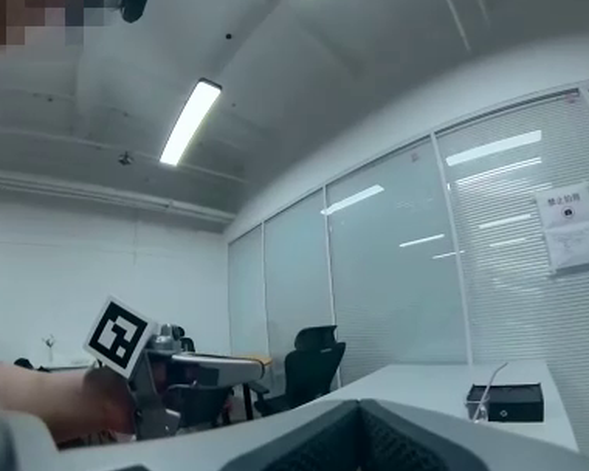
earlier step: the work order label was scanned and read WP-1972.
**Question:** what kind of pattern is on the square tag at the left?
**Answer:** it has a blocky black and white pattern, like a printed marker code.

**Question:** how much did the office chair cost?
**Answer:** the photo can't tell me what the chair cost.

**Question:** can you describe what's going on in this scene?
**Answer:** it's an indoor office-like room with a white wall, glass partitions and a long ceiling light. there's a white table on the right with a black box on it, and a dark office chair further back. on the left, a bare arm and a device with a square tag come into view.

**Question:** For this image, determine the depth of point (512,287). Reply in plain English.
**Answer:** Along the camera's viewing axis, point (512,287) is 91.2 centimetres out.

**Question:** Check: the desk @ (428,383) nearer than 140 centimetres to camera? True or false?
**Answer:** true

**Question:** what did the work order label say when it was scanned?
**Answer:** it read WP-1972

